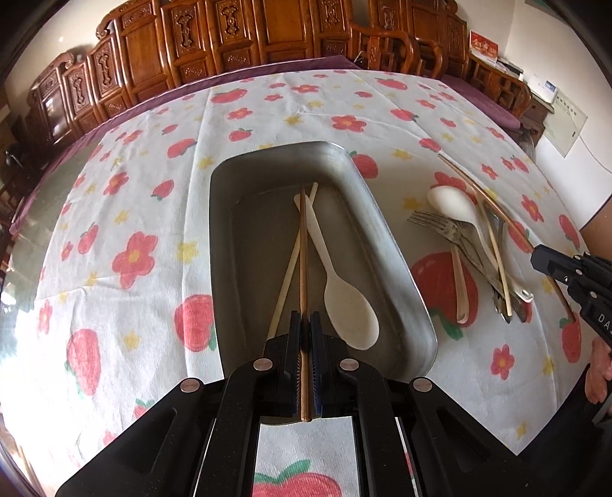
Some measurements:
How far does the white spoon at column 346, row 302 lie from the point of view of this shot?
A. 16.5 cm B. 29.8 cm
A
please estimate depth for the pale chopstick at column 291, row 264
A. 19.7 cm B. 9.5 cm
A
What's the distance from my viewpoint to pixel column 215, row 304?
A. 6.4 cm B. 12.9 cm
B
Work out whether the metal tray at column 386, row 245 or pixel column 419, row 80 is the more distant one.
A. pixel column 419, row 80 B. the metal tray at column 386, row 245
A
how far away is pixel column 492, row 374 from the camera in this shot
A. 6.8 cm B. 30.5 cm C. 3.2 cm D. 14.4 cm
D
